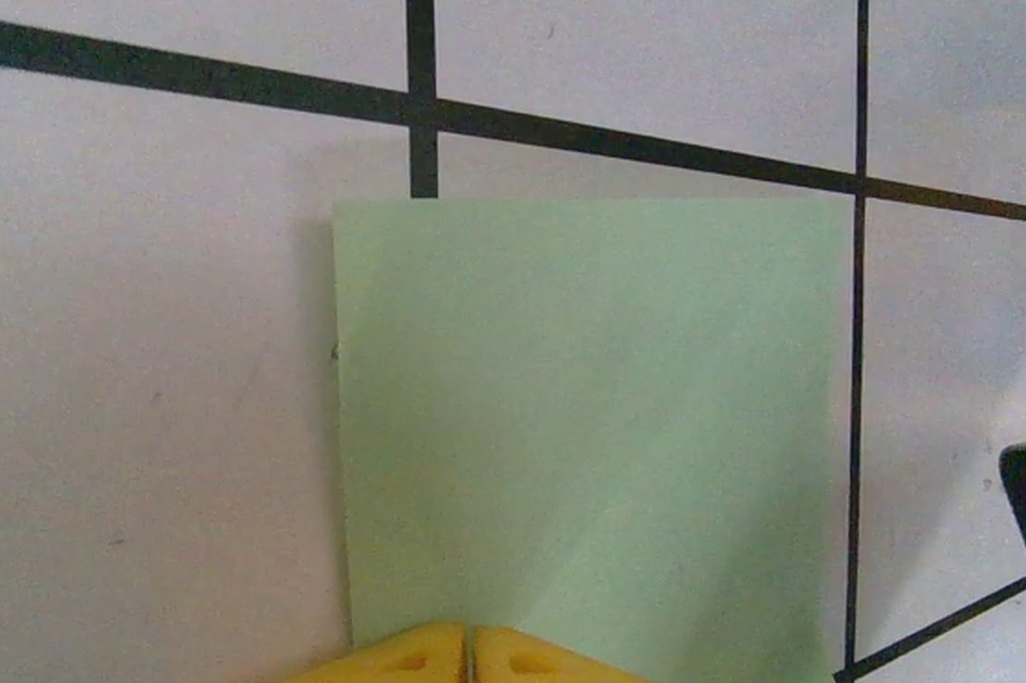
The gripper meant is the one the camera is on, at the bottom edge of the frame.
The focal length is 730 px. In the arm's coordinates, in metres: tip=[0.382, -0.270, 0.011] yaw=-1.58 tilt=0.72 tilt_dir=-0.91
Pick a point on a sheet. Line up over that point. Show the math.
Sheet: at (605, 429)
Where the gripper would land: (457, 655)
Offset right in the picture ≈ 0.026 m
Offset up in the picture ≈ 0.028 m
Picture right, in the arm's axes = (cos(yaw), sin(yaw)) = (cos(-1.58), sin(-1.58)) = (-0.009, -1.000)
Picture up, in the arm's axes = (-sin(yaw), cos(yaw)) = (1.000, -0.009)
Move = offset right * picture right + offset up * picture up = 0.026 * (-0.009, -1.000) + 0.028 * (1.000, -0.009) = (0.028, -0.026) m
New position = tip + move = (0.382, -0.270) + (0.028, -0.026) = (0.410, -0.296) m
Distance to move = sqrt(0.028^2 + (-0.026)^2) = 0.038 m
Lined up before moving (within 0.02 m)? 0.038 >= 0.02, so no
